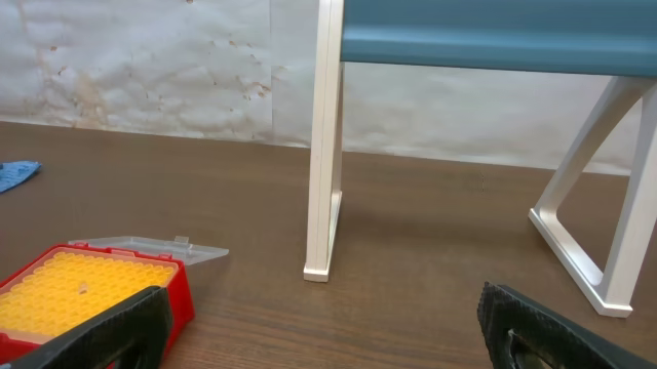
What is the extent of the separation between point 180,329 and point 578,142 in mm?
455

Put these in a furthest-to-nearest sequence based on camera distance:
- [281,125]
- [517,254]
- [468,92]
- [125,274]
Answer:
[281,125] → [468,92] → [517,254] → [125,274]

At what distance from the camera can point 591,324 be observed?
31.1 cm

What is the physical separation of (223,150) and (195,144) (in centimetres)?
6.6

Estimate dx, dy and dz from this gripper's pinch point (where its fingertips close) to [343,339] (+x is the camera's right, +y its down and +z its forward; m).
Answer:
(0.015, 0.103, 0.193)

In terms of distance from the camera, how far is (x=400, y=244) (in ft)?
1.342

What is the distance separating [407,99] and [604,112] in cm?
30.4

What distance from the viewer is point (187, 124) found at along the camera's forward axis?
678 mm

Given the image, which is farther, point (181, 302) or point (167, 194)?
point (167, 194)

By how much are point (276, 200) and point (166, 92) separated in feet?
1.168

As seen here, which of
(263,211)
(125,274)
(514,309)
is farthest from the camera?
(263,211)

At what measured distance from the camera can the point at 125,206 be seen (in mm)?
462

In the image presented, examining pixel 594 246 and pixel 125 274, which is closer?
pixel 125 274

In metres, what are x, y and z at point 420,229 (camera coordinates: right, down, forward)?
(0.122, 0.055, 0.438)

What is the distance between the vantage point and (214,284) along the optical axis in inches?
13.53

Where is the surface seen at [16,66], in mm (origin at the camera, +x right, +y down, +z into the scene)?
(-623, -244, 674)

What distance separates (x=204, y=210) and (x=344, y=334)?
265mm

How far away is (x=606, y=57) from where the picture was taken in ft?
0.878

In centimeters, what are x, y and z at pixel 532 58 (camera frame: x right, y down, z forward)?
(17.0, -10.6, 27.5)

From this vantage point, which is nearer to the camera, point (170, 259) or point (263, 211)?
point (170, 259)

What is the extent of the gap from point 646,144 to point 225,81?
596mm

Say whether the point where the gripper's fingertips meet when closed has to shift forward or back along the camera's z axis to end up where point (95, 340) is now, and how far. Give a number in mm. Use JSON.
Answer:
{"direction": "back", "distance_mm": 28}

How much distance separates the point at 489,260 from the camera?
387mm

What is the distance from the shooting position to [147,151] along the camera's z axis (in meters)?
0.623

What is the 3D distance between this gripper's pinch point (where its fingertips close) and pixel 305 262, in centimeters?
28.2

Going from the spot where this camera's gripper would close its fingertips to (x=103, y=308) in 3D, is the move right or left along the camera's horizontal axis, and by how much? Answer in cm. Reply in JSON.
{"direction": "left", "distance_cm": 16.4}

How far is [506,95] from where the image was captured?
0.571 meters
